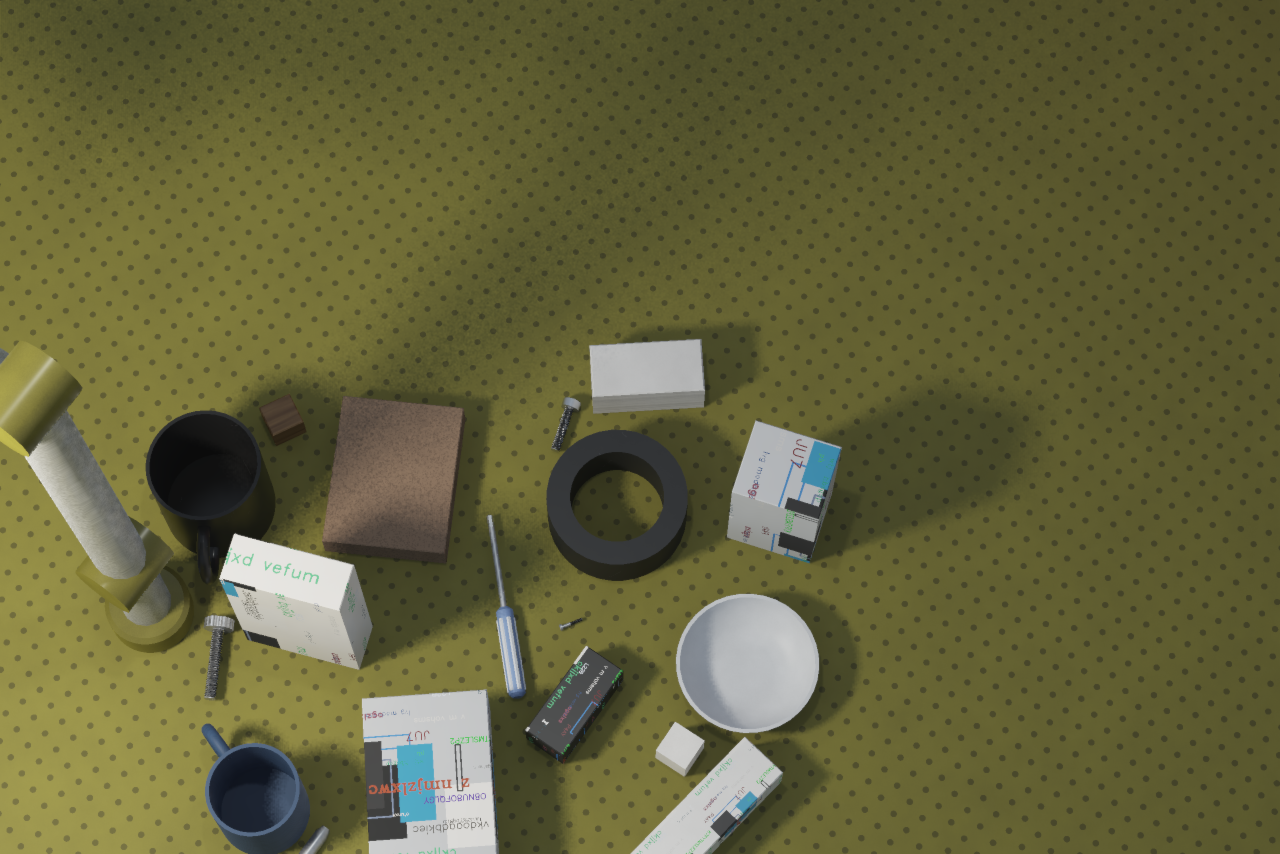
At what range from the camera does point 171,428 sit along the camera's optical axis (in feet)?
7.95

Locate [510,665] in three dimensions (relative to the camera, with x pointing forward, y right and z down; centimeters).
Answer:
(245.0, -10.4, 19.2)

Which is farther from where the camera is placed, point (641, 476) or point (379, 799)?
point (641, 476)

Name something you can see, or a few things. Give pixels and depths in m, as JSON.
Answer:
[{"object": "bolt", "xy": [565, 420], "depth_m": 2.521}, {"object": "mug", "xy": [210, 485], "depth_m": 2.508}]

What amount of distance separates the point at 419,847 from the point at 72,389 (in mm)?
540

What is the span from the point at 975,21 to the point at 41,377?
3.313 feet

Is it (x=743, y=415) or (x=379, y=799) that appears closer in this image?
(x=379, y=799)

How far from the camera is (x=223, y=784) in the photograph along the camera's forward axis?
2.40 metres

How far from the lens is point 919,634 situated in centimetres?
247.5

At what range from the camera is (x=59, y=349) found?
2550 millimetres

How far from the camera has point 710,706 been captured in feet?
8.02

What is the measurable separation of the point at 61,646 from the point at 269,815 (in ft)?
0.73

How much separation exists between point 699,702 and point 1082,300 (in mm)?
479

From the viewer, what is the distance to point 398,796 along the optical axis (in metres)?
2.37

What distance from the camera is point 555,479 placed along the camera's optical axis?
246.5cm

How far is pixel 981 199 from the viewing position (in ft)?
8.52

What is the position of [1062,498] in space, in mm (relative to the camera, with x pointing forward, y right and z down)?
(2513, 348, 59)
